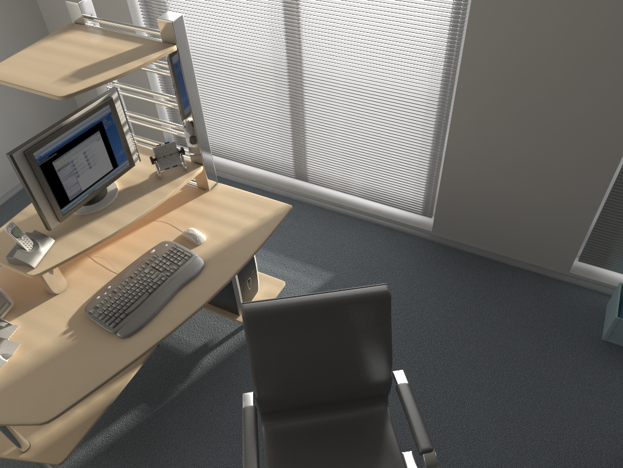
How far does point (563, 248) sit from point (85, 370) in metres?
2.46

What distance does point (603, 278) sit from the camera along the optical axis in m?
3.01

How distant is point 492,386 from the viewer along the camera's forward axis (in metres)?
2.63

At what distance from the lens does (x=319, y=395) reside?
1893mm

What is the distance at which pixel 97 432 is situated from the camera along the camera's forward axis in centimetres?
254

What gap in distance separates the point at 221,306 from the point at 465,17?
184 cm

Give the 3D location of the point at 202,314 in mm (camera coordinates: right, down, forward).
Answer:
(-604, 445, 3002)

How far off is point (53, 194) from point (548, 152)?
2.23 metres

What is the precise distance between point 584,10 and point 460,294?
5.03 ft

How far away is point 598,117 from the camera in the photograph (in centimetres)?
241

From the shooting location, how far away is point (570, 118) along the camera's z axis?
247cm

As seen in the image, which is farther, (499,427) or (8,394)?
(499,427)

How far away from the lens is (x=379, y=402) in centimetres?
203

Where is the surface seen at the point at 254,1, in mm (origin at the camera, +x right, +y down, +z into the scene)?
(-307, -1240, 2882)

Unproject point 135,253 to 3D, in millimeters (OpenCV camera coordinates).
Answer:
(-759, 86, 2333)

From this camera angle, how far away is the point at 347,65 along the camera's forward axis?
2.88m

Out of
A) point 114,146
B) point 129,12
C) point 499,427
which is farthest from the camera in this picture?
point 129,12

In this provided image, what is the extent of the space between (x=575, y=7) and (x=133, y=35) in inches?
69.8

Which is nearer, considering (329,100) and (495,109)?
(495,109)

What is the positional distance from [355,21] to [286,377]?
5.91ft

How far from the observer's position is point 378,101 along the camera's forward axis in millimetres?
2950

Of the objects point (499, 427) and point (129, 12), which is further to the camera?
point (129, 12)

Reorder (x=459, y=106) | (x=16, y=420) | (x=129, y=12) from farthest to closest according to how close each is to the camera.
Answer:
1. (x=129, y=12)
2. (x=459, y=106)
3. (x=16, y=420)
